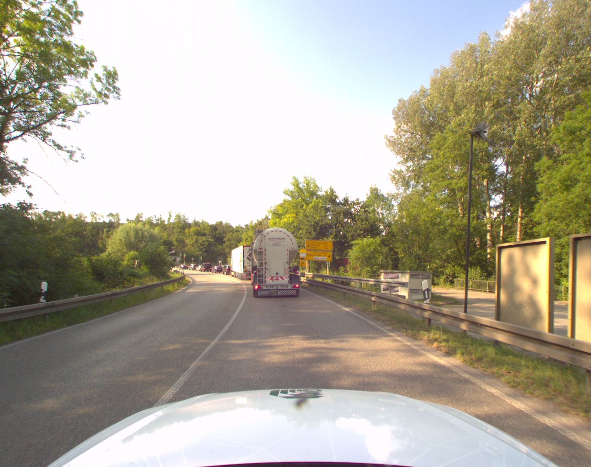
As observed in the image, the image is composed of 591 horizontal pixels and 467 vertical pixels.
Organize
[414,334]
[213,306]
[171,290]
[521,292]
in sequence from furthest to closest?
[171,290], [213,306], [414,334], [521,292]

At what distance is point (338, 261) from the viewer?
41721 mm

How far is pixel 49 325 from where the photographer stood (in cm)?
832

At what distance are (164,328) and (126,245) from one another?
176ft

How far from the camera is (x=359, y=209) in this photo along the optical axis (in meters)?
42.7

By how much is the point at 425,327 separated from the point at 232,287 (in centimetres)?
2068

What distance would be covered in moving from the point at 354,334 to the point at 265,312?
463 cm

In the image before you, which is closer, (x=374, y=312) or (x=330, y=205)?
(x=374, y=312)

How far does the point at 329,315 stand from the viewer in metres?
10.3

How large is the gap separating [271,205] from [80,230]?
931 inches

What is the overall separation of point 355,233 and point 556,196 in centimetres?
1967

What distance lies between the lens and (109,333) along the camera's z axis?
7.68m

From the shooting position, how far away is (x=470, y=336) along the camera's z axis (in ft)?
25.0

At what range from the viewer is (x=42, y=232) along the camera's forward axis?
60.5 feet

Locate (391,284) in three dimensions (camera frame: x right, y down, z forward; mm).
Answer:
(5587, 2963, 18410)

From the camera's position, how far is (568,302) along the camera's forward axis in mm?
5026

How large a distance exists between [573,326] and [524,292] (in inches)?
42.8

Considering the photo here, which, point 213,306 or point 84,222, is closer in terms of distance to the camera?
point 213,306

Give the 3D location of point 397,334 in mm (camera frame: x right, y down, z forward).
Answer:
(2357, 2320, 7203)

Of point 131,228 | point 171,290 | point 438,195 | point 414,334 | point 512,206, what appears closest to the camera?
point 414,334

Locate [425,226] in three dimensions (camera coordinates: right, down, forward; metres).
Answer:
(8.66, -0.39, 21.45)

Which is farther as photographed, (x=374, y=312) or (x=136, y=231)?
(x=136, y=231)

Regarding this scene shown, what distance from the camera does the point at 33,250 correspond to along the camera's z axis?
1000cm
